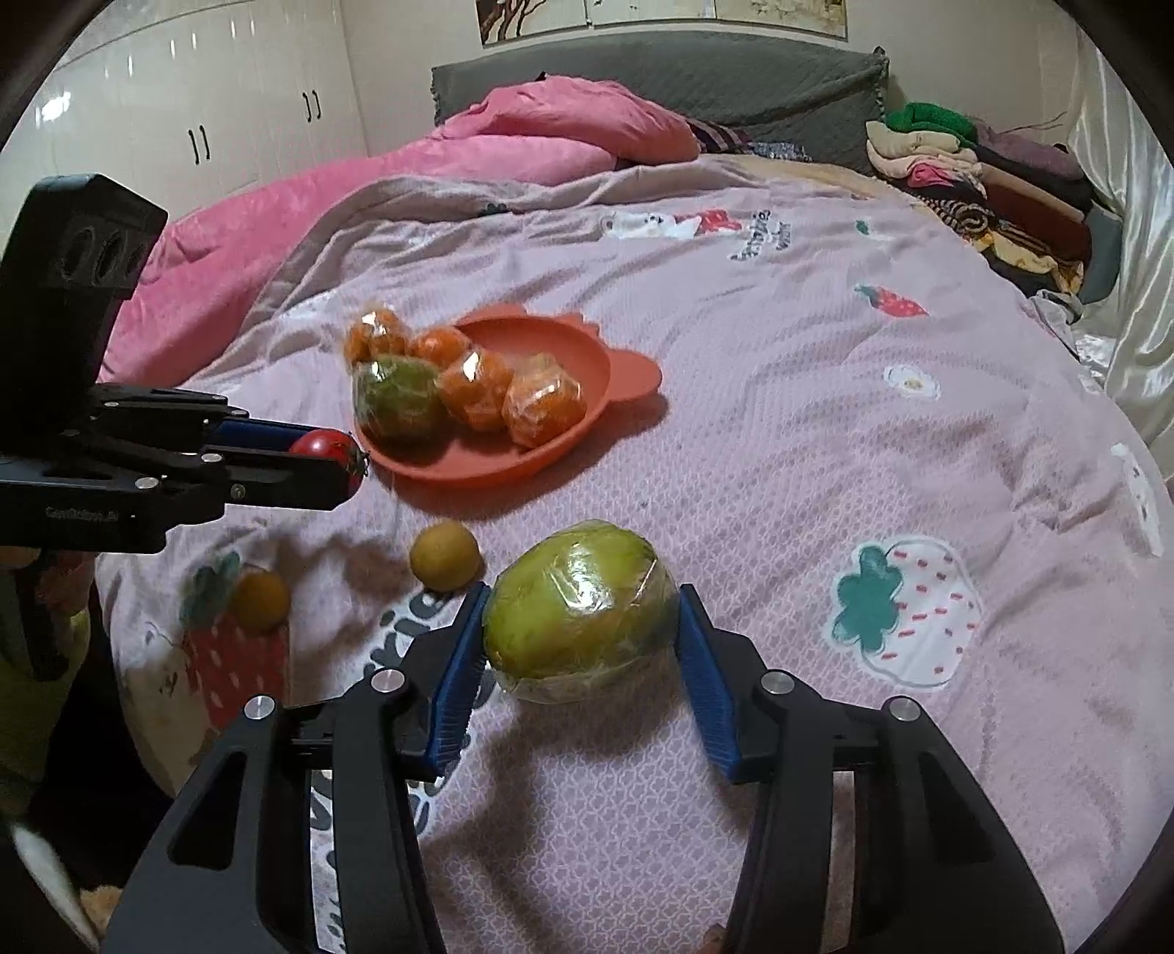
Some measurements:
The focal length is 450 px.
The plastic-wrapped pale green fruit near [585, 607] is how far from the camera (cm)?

9.3 cm, roughly.

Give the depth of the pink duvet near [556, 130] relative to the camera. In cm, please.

I'd say 71.1 cm.

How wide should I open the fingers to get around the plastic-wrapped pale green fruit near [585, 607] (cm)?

About 4.6 cm.

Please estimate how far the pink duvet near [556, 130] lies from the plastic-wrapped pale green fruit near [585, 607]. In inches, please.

38.2 in

